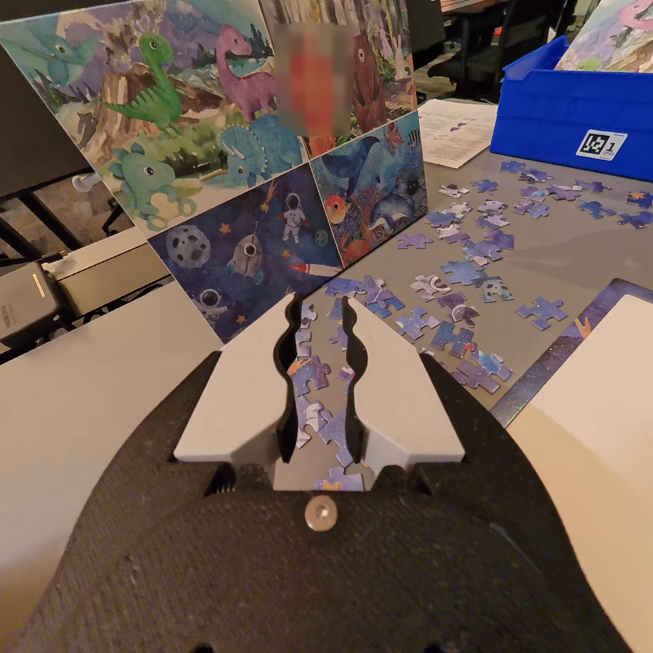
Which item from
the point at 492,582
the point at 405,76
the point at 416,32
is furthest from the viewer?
the point at 416,32

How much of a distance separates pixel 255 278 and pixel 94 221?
8.038 feet

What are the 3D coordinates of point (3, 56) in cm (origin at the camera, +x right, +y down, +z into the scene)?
(-17.8, -14.9, 15.1)

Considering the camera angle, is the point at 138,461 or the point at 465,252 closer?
the point at 138,461

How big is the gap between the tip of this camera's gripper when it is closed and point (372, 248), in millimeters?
194

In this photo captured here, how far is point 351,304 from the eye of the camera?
12.6 centimetres

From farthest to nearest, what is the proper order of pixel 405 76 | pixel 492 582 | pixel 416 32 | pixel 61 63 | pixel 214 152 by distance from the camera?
pixel 416 32 > pixel 405 76 > pixel 214 152 > pixel 61 63 > pixel 492 582

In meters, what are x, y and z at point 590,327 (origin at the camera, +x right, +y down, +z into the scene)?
(0.222, 0.001, 0.229)

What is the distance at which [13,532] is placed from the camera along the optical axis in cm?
18.4

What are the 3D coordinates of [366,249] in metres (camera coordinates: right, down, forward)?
(0.047, -0.089, 0.317)

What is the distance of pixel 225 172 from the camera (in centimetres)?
21.0

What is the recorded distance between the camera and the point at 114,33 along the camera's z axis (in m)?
0.156

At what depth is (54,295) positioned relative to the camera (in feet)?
1.013

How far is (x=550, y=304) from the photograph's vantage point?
0.813ft

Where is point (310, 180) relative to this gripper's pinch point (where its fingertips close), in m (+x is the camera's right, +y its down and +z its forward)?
(-0.015, -0.119, 0.099)

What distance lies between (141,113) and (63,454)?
253 millimetres

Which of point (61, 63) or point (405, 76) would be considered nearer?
point (61, 63)

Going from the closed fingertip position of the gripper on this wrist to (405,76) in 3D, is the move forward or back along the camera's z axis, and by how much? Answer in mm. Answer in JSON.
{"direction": "forward", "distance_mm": 121}

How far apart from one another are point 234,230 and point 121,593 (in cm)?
22.4

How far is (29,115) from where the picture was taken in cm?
16.1

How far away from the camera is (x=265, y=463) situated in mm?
70

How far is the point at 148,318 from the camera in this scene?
0.296 metres

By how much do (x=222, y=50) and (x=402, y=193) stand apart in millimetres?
211

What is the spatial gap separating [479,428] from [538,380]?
0.183 metres

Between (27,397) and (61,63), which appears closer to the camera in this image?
(61,63)

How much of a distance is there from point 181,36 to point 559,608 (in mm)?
288

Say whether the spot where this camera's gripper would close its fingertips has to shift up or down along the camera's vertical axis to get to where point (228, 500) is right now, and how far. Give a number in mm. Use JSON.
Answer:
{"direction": "down", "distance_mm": 47}
